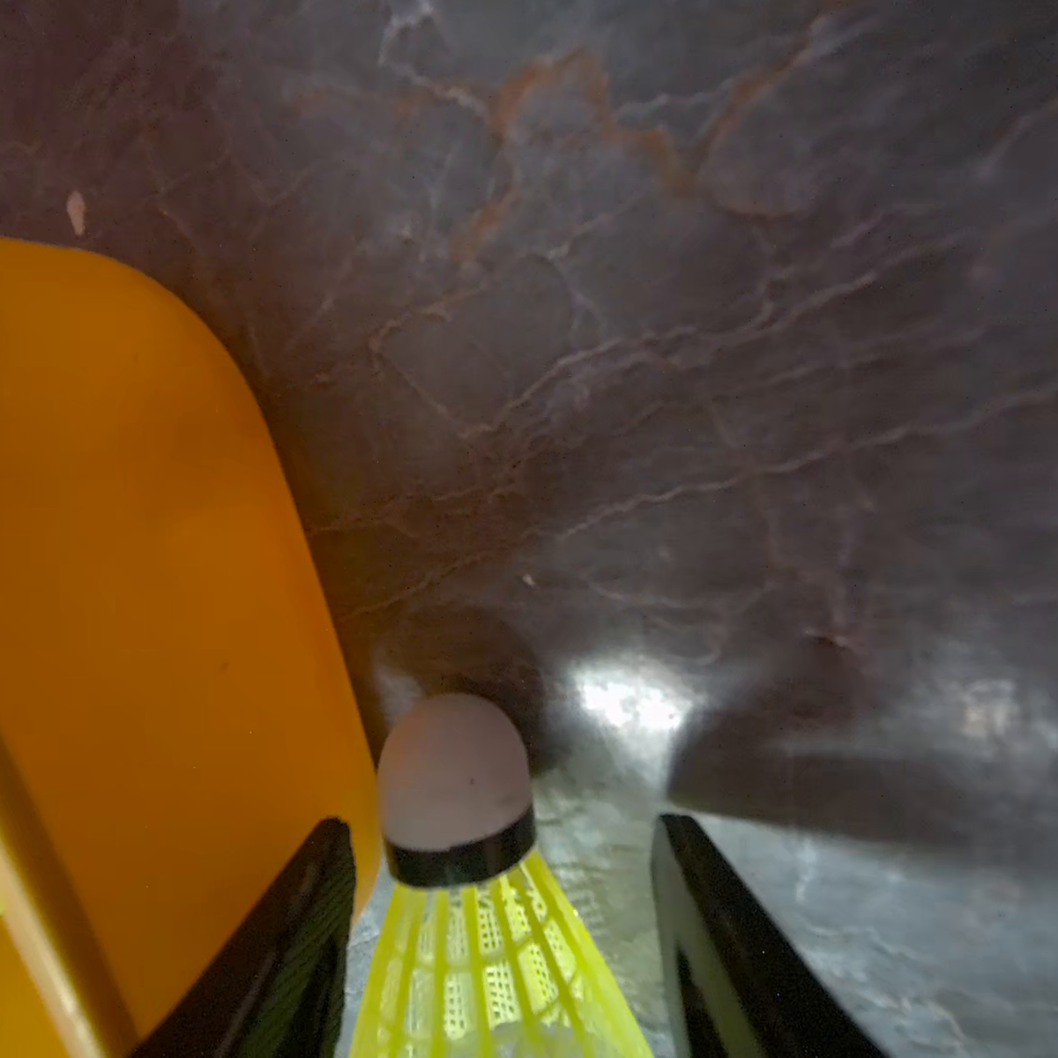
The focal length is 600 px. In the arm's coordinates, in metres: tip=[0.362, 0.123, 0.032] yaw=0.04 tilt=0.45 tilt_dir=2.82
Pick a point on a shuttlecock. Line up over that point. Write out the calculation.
Shuttlecock: at (458, 807)
Going straight down, the gripper lands at: (503, 857)
Offset right in the image ~ -0.007 m
Offset up in the image ~ 0.008 m
Image right, in the arm's axes = (cos(yaw), sin(yaw)) = (cos(0.04), sin(0.04)) = (0.999, 0.040)
Image up, in the arm's axes = (-sin(yaw), cos(yaw)) = (-0.040, 0.999)
Move = offset right * image right + offset up * image up = -0.007 * (0.999, 0.040) + 0.008 * (-0.040, 0.999) = (-0.007, 0.008) m
Target = tip + move = (0.362, 0.123) + (-0.007, 0.008) = (0.355, 0.131) m
Length of the move = sqrt((-0.007)**2 + 0.008**2) = 0.011 m
Lined up before moving (within 0.02 m)? 0.011 < 0.02, so yes
